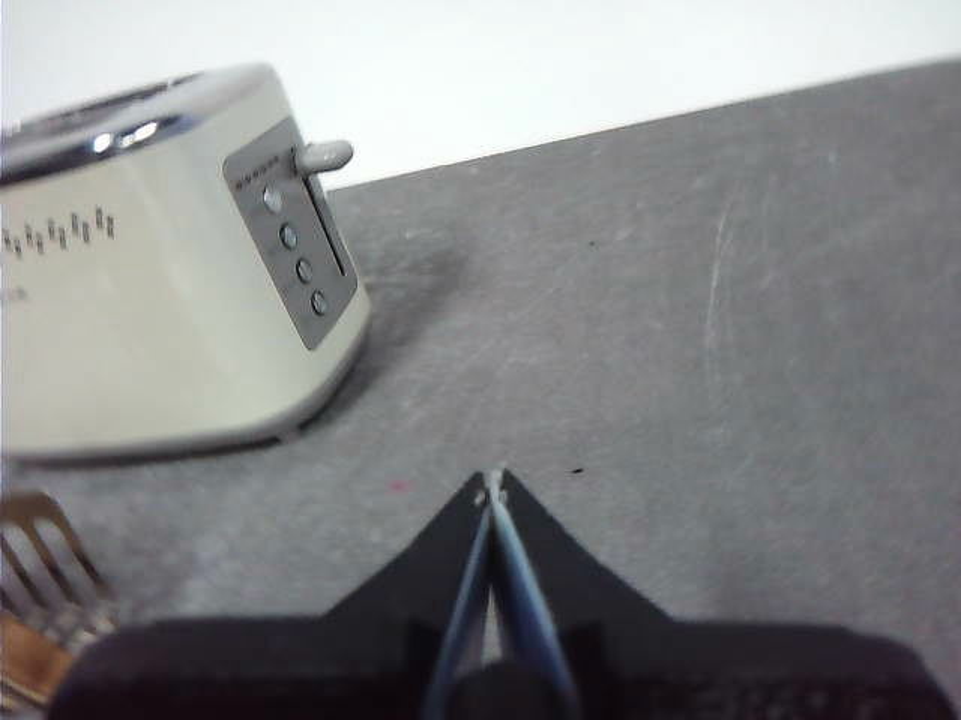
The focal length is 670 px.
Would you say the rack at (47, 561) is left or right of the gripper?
left
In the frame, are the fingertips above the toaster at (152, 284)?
No.
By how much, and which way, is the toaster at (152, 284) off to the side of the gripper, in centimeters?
Just about 16.4 cm left.
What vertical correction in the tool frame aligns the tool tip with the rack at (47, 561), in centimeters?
Shift 13.1 cm down.
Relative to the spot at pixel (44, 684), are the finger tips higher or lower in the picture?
The finger tips are higher in the picture.
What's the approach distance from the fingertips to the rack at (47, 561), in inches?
Still 6.2 in.
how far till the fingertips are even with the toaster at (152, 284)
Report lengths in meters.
Roughly 0.214 m.
